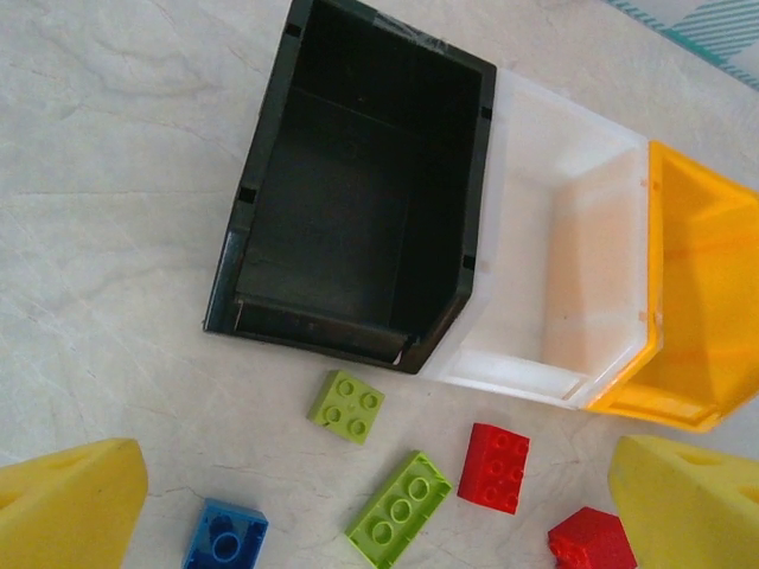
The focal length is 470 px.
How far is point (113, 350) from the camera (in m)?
0.24
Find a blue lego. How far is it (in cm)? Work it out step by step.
Location: (225, 536)
Opposite edges: (193, 532), (258, 549)
Span in pixels = √((258 - 193)² + (549 - 532)²) = 67 px
Actual span ≈ 3.3 cm
Depth = focal length · actual span / span in pixels = 470 · 3.3 / 67 = 23.1 cm
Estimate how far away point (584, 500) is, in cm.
33.0
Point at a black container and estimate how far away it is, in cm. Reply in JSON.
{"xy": [356, 202], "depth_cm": 30.4}
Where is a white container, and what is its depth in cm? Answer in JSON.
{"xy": [557, 261], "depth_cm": 34.9}
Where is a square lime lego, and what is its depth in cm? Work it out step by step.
Location: (346, 404)
Opposite edges: (320, 393), (374, 419)
Span in pixels = √((374 - 320)² + (419 - 393)²) = 60 px
Actual span ≈ 3.5 cm
Depth = focal length · actual span / span in pixels = 470 · 3.5 / 60 = 27.4 cm
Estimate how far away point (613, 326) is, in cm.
29.0
